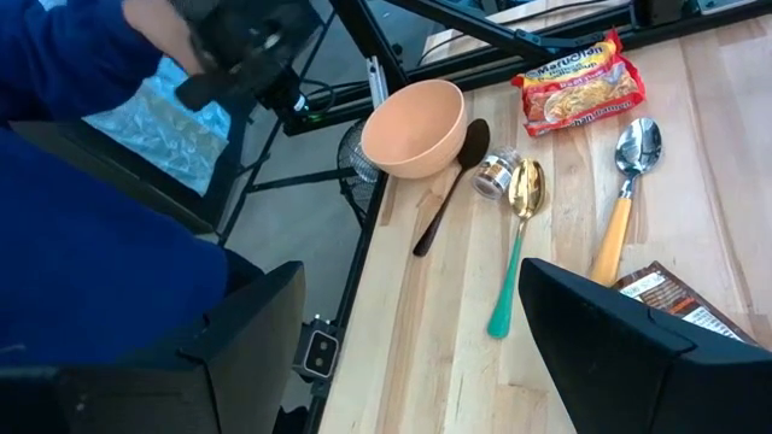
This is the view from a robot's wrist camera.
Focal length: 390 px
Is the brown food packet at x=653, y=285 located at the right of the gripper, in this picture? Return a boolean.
true

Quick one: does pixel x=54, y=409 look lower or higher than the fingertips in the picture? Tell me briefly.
In the picture, pixel x=54, y=409 appears lower than the fingertips.

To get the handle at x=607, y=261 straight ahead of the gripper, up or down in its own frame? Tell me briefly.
Go down.

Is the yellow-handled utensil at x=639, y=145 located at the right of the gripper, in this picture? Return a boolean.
true

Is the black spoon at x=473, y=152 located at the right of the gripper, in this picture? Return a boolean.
true

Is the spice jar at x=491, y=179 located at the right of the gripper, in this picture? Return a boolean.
true

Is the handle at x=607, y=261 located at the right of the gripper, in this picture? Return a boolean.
true

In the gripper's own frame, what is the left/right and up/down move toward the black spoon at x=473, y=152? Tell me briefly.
Move 0.107 meters to the right and 0.051 meters down.

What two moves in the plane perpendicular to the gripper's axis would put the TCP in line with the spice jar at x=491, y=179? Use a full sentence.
It's 0.111 meters to the right and 0.064 meters down in the gripper's frame.

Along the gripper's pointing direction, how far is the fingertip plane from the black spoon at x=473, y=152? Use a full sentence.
For the fingertips to be even with the black spoon at x=473, y=152, the arm must advance 0.418 meters.

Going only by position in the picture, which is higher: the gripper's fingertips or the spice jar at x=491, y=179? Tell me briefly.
In the picture, the spice jar at x=491, y=179 appears higher than the gripper's fingertips.

